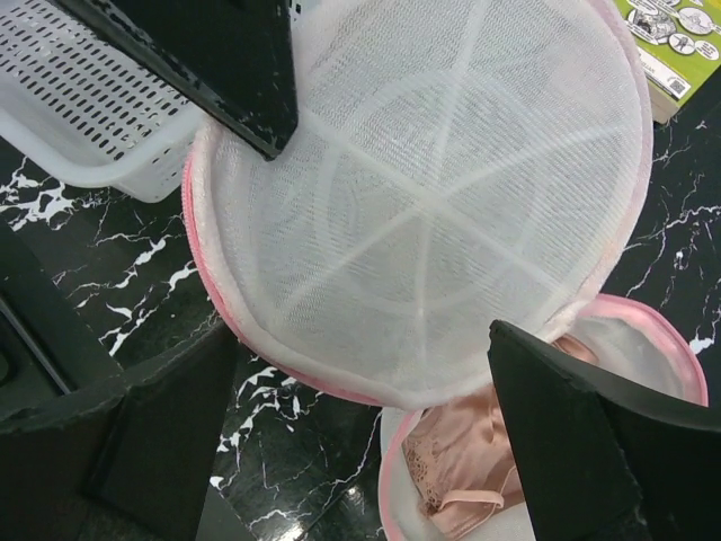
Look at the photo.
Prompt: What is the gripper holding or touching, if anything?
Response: The round mesh flap of a bag

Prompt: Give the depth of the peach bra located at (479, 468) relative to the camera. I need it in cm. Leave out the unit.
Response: 28.6

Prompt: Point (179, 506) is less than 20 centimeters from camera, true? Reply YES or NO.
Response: YES

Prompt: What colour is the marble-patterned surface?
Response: Black with white veins

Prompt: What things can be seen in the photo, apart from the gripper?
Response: Mesh bag, peach garment, plastic basket, book

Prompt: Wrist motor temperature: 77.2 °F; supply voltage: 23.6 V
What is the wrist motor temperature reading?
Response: 77.2 °F

